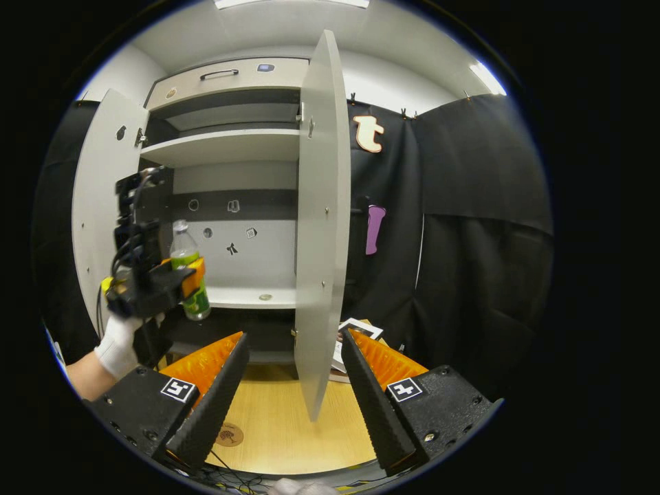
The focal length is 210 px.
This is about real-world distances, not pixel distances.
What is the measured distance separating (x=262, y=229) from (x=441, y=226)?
84.5 centimetres

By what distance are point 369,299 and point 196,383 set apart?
1107 millimetres

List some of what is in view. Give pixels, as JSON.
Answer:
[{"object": "round coaster", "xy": [229, 434]}, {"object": "wooden desk", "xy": [277, 419]}]

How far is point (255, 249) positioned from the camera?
2.143 ft

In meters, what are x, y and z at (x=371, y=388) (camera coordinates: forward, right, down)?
(0.076, 0.025, 0.076)

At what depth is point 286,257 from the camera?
2.245 feet

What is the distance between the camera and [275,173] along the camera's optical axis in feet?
2.029

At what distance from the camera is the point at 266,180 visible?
617 millimetres

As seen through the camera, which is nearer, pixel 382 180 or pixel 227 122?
pixel 227 122

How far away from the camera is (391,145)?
92.2 centimetres

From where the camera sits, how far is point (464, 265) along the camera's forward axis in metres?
0.815

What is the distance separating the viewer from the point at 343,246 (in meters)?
0.228

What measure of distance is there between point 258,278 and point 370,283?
62.1 centimetres

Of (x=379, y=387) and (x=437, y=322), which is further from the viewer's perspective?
(x=437, y=322)

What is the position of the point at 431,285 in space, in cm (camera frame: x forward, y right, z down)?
(101.6, 56.8, 21.7)

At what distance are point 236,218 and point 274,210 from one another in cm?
12.8

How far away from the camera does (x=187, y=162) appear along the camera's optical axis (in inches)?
19.00

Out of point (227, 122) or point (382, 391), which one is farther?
point (227, 122)
